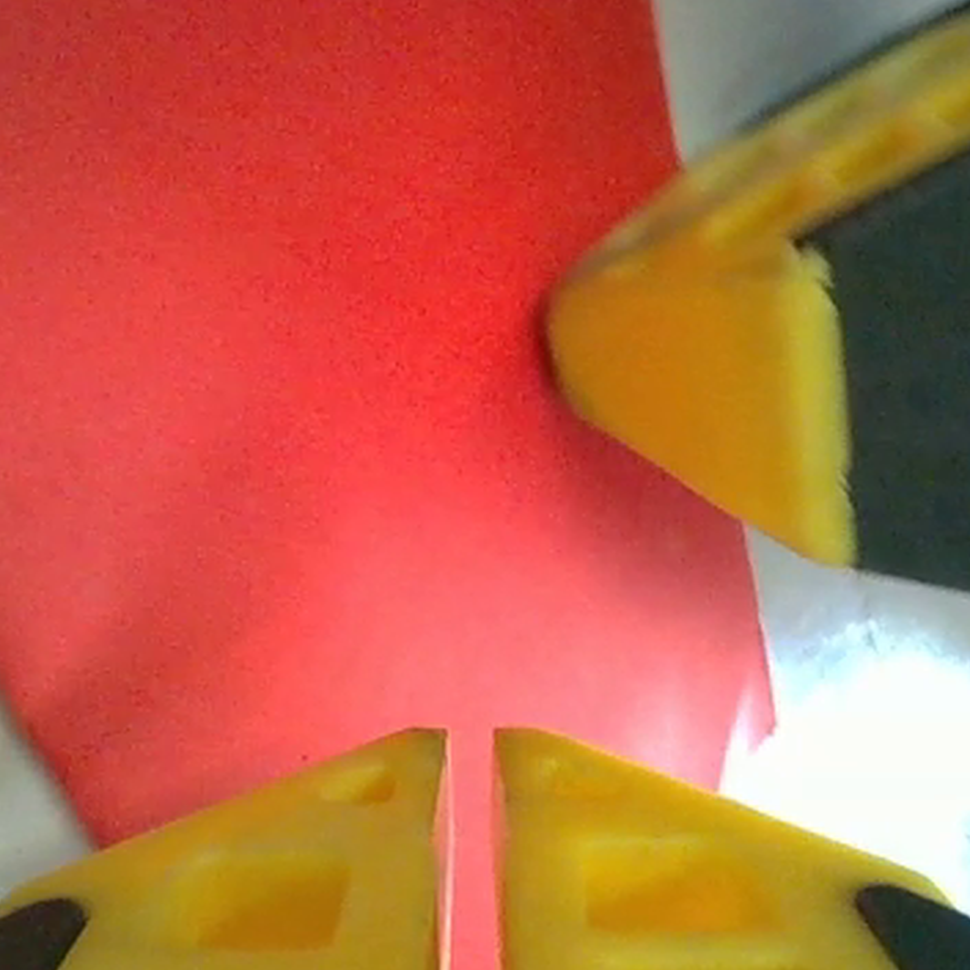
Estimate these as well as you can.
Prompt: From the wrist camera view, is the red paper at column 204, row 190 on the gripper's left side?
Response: Yes

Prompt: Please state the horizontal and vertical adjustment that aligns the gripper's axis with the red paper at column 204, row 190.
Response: 1.0 inches to the left; 1.8 inches up

